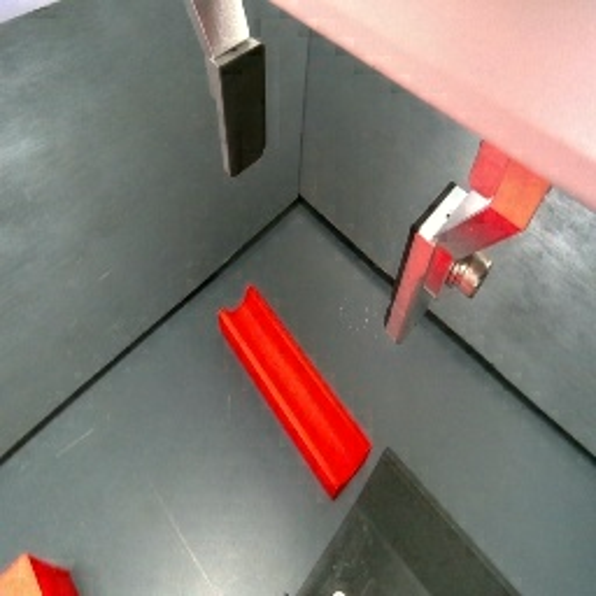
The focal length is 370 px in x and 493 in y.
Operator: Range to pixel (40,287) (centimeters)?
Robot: 28.8 cm
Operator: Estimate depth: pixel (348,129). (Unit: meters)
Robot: 0.385 m
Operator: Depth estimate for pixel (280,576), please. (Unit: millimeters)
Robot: 249 mm
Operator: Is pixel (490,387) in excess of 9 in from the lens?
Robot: yes
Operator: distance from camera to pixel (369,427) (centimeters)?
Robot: 29.9 cm
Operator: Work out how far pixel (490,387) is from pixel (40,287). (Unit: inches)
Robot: 14.9 in
